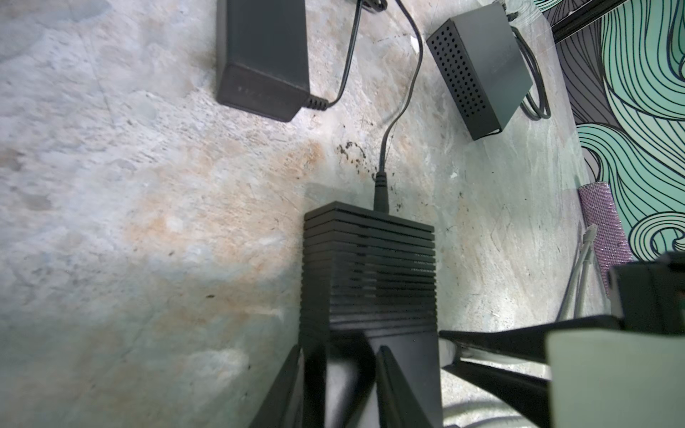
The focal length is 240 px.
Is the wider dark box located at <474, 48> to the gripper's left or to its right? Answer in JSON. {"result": "right"}
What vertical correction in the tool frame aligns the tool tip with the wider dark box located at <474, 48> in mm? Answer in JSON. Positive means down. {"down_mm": -120}
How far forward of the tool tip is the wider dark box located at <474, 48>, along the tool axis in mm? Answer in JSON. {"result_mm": 193}
